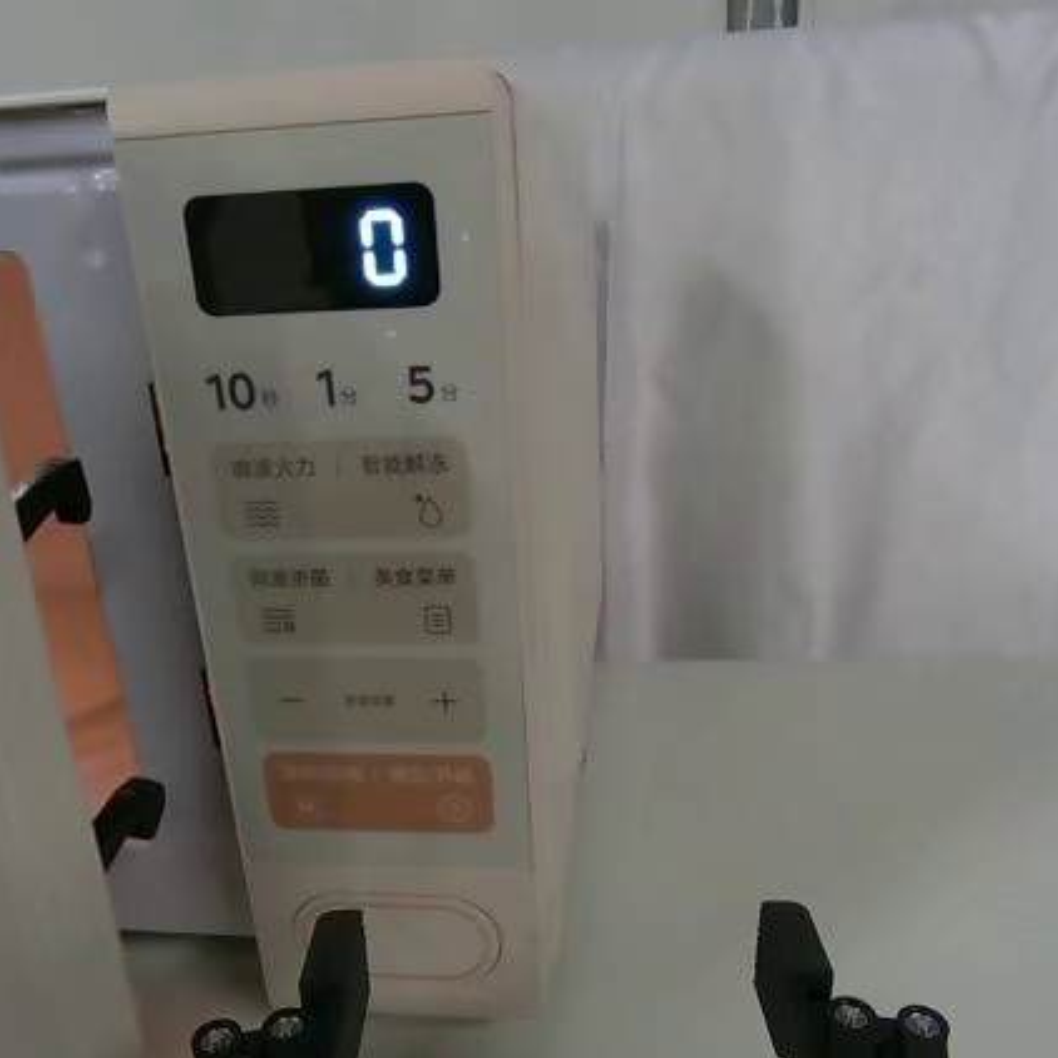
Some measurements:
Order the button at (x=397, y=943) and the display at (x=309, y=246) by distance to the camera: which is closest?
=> the display
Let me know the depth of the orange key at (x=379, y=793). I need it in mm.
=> around 252 mm
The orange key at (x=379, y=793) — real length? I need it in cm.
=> around 5.9 cm
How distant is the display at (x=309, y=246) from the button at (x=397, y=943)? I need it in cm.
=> around 18.0 cm
